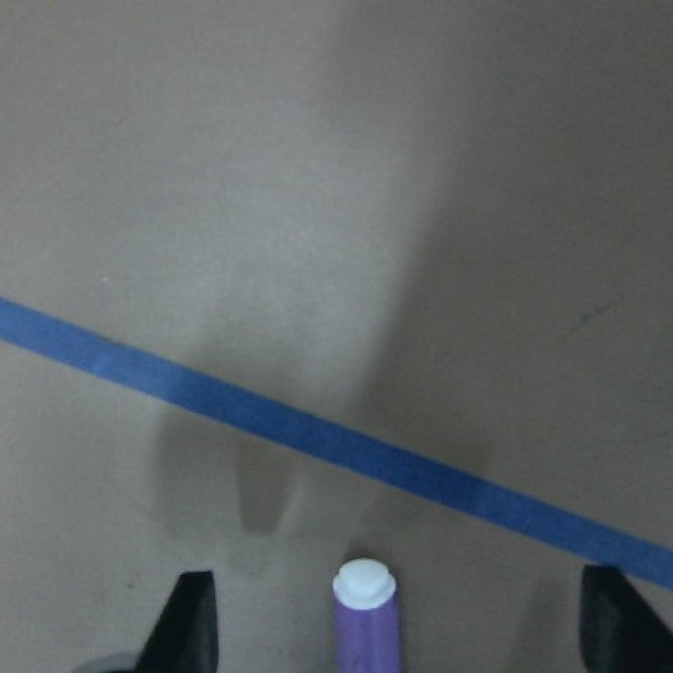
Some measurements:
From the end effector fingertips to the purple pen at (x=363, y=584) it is 8mm.
